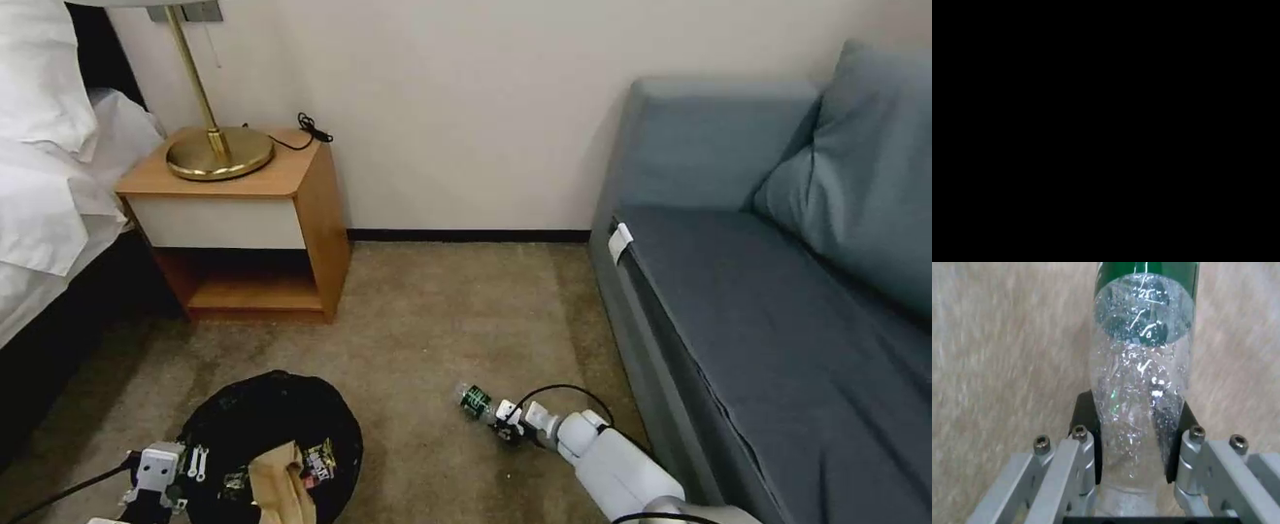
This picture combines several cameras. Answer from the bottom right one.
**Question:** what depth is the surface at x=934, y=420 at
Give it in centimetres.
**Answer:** 11.4 cm

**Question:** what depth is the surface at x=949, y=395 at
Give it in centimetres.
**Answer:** 12.0 cm

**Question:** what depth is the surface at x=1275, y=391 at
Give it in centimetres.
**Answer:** 22.9 cm

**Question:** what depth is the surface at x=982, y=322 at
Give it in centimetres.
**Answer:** 13.8 cm

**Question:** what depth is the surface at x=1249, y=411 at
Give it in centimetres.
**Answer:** 20.5 cm

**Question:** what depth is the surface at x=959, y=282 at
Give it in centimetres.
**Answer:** 14.0 cm

